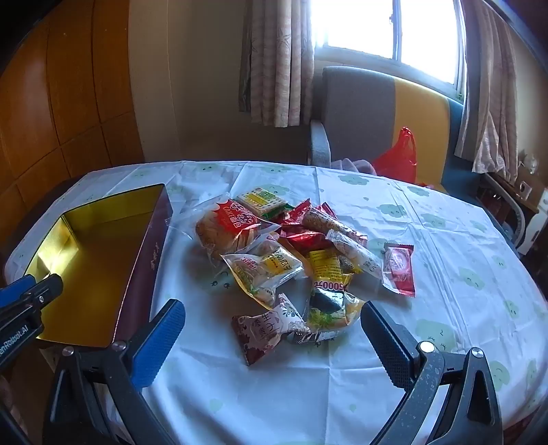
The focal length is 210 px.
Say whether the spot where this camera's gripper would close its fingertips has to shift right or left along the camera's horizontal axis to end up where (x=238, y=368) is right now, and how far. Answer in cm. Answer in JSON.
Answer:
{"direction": "left", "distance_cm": 3.2}

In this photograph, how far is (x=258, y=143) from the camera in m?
1.332

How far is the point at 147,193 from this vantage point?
310 millimetres

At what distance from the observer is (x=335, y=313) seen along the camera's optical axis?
0.183 metres

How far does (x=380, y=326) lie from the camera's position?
0.272 ft

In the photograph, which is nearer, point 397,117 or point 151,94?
point 397,117

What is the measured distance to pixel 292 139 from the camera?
1.270 metres

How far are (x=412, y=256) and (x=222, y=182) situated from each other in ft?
1.238

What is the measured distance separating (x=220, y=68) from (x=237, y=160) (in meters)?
0.697

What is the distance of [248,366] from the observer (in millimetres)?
165

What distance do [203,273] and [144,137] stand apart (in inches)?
70.98

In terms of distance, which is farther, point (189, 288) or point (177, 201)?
point (177, 201)

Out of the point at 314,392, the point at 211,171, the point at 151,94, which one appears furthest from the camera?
the point at 151,94

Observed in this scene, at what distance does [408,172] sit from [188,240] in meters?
0.726

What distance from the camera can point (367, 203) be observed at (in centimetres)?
37.1

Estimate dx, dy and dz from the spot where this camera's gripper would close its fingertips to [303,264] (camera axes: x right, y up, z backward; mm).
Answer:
(34, 7, -109)

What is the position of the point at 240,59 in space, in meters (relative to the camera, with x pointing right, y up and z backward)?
(-0.201, 1.120, -0.949)

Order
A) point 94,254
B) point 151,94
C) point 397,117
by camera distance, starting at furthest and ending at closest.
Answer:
point 151,94 → point 397,117 → point 94,254

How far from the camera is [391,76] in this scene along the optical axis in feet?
2.369

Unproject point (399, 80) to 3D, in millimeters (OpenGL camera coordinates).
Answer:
(658, 826, -708)

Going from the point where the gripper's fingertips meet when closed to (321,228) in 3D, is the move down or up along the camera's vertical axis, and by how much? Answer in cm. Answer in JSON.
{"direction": "up", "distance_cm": 5.0}

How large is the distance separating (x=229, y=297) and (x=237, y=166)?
13.59 inches

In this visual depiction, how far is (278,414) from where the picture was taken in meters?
0.130

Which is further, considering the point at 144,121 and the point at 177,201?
the point at 144,121

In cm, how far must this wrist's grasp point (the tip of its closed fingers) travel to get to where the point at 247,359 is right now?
8.7

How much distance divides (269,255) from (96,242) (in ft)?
1.050

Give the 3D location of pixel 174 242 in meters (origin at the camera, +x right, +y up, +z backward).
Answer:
(-0.139, -0.005, -0.277)
